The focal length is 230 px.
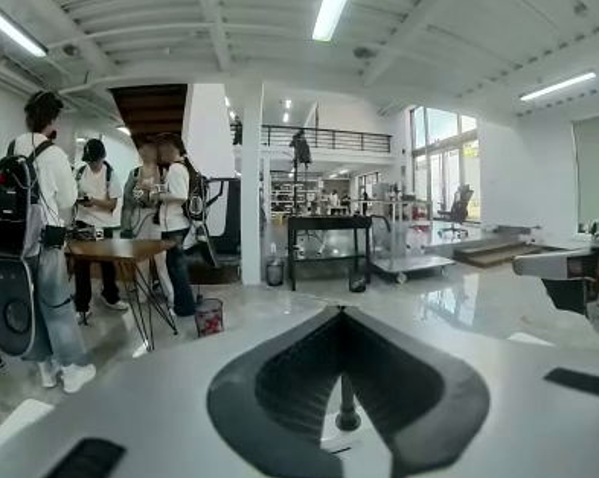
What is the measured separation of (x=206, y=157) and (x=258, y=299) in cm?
235.1

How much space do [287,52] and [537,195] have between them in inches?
207.89

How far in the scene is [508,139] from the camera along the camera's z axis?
3418 millimetres

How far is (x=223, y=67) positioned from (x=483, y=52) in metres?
3.293

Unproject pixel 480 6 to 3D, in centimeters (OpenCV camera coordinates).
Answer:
(159.1, -205.5, 99.7)

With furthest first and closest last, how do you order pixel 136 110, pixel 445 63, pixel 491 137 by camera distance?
pixel 491 137 > pixel 136 110 > pixel 445 63

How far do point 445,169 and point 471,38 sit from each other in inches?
126.84

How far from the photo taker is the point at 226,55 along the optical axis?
86.18 inches

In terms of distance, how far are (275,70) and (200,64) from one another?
99.9cm

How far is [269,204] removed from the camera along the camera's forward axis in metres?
5.207

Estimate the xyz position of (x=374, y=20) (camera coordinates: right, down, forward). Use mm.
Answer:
(673, -2145, 1550)

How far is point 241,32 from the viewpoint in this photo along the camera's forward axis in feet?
6.280

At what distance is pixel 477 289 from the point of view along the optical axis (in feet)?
7.320

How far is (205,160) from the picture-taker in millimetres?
3383

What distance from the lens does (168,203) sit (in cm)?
197.0

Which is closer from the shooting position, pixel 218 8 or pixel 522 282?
pixel 218 8

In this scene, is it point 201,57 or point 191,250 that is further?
point 191,250

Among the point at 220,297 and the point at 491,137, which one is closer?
the point at 220,297

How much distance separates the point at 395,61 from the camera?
2223 mm

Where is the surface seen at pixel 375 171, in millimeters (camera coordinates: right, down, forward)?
(1704, -1506, 4805)

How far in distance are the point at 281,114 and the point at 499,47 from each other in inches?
171.31

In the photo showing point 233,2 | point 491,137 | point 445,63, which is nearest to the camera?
point 233,2

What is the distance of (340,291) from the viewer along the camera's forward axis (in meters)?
2.694
